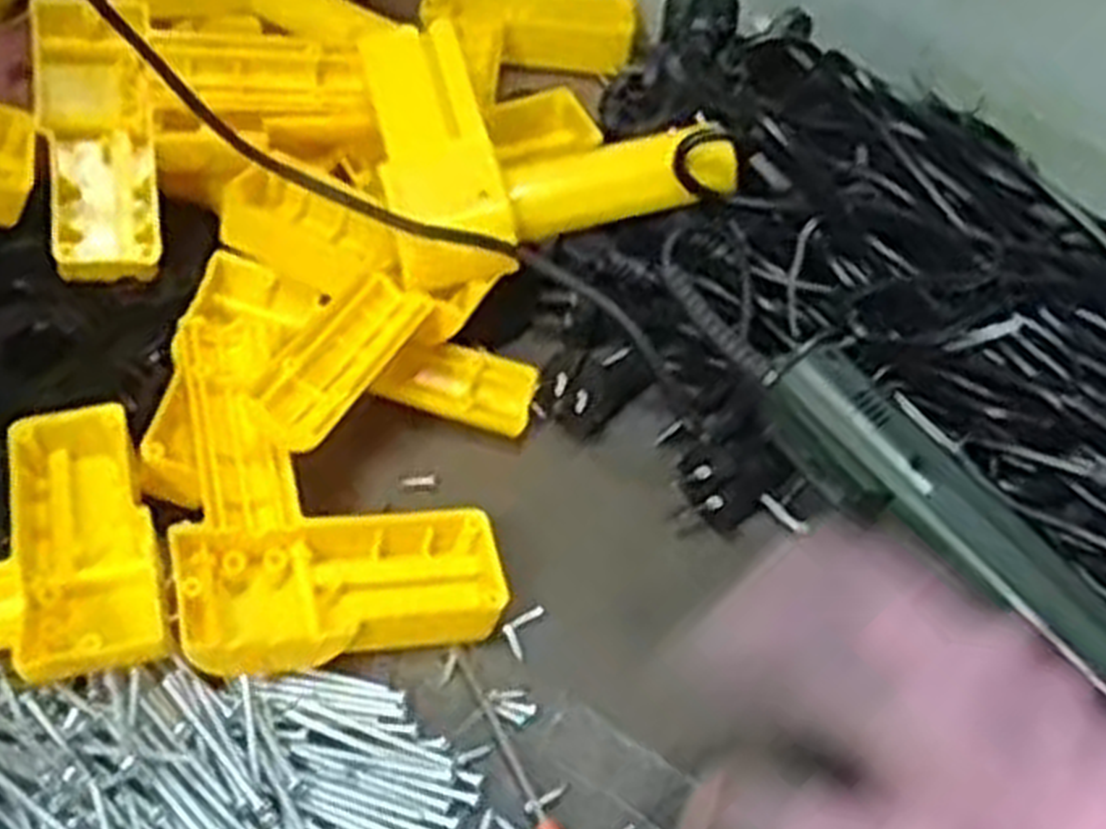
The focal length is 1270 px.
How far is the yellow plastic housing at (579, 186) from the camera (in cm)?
54.0
